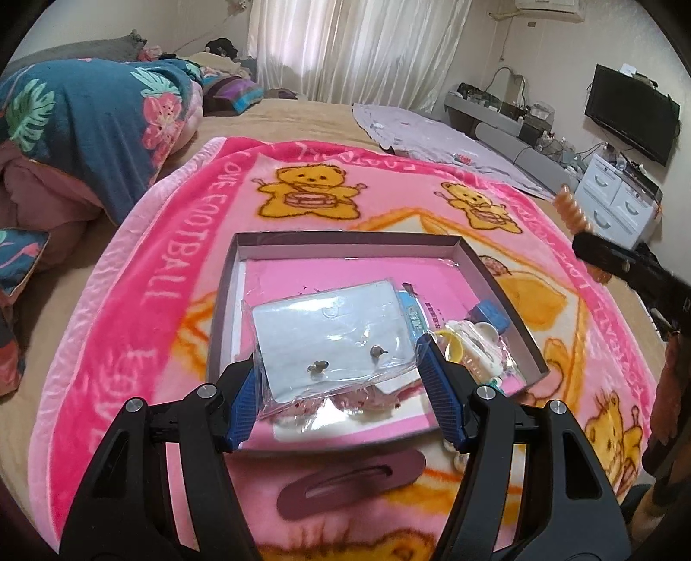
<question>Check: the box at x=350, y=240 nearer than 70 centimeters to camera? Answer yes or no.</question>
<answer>Yes.</answer>
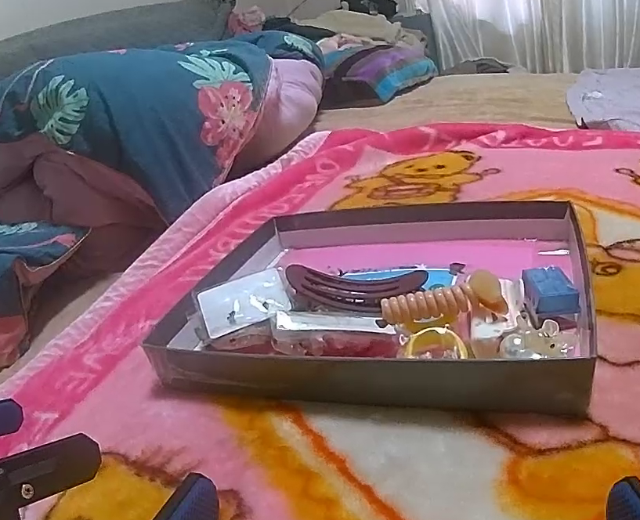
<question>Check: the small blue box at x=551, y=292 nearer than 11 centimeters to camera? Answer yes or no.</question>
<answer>No.</answer>
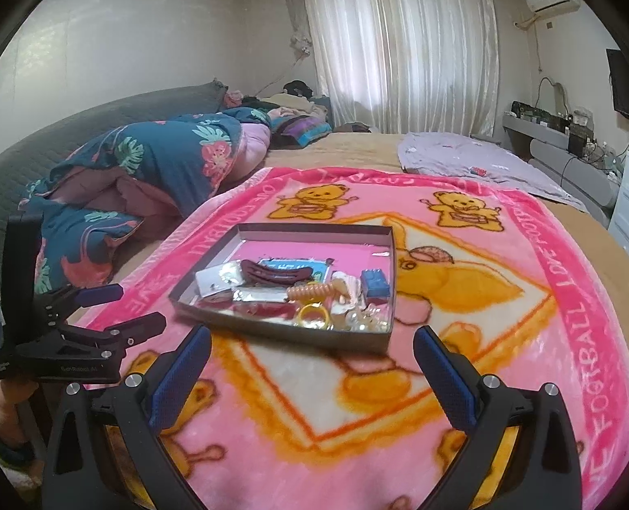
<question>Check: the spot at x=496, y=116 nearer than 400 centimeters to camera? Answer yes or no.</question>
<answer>Yes.</answer>
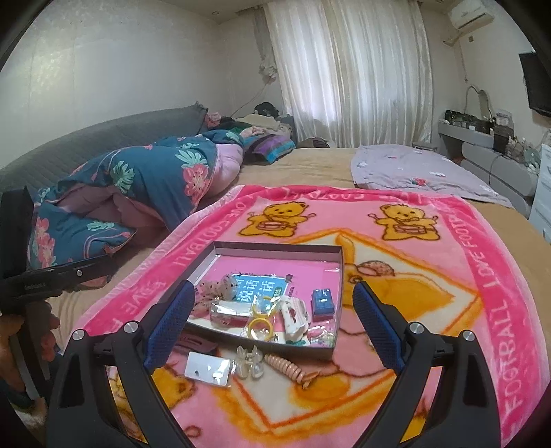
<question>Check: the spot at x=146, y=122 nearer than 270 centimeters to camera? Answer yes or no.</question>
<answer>Yes.</answer>
